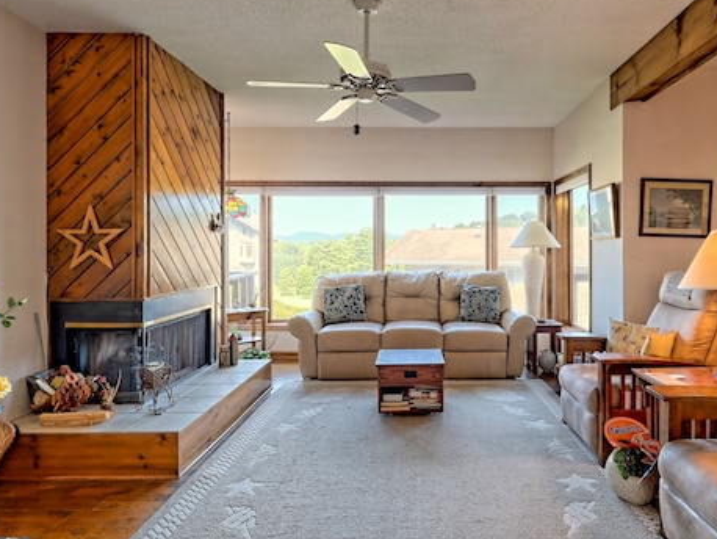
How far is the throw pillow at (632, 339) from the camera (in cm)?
362.5
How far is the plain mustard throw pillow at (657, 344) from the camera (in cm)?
322.3
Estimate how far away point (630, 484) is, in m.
2.54
